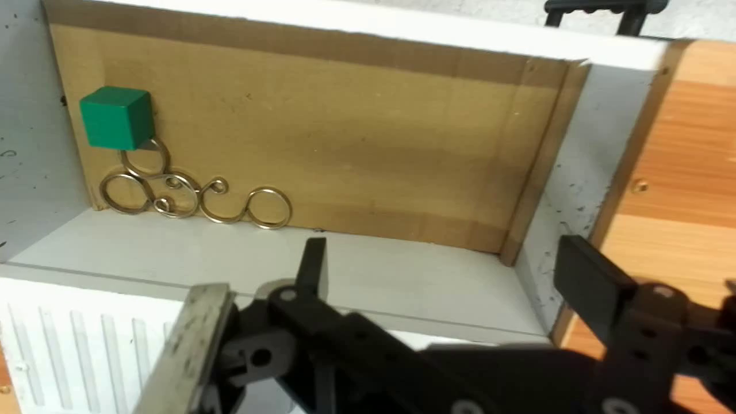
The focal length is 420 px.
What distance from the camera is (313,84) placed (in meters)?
0.268

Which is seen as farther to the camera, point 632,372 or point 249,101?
point 249,101

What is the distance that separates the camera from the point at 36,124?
26.5 cm

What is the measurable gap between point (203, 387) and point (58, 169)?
11.13 inches

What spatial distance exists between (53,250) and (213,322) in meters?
0.238

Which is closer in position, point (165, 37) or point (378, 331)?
point (378, 331)

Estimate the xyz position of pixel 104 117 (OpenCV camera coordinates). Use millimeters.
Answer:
(-160, -55, 257)

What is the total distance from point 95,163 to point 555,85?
0.317 meters

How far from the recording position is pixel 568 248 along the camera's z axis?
0.497 feet

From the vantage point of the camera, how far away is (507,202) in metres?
0.298

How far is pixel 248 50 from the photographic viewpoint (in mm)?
261

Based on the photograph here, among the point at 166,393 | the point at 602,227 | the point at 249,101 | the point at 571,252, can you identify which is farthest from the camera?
the point at 249,101

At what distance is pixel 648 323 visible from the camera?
0.095m

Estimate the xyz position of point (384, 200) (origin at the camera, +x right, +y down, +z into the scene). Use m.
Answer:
(0.012, -0.006, 0.308)

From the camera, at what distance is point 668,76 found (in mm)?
175

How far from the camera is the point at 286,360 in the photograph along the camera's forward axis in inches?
4.53

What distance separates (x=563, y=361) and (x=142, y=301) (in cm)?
22.6

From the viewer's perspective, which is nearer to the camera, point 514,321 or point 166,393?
point 166,393

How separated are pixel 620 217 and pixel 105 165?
0.327 meters

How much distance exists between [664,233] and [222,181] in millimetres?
269

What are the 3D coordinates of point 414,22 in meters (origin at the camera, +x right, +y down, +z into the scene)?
(0.023, -0.091, 0.206)

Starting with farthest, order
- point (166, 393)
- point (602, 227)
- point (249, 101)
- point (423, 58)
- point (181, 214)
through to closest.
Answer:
point (181, 214) → point (249, 101) → point (423, 58) → point (602, 227) → point (166, 393)

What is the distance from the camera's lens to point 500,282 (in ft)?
0.959
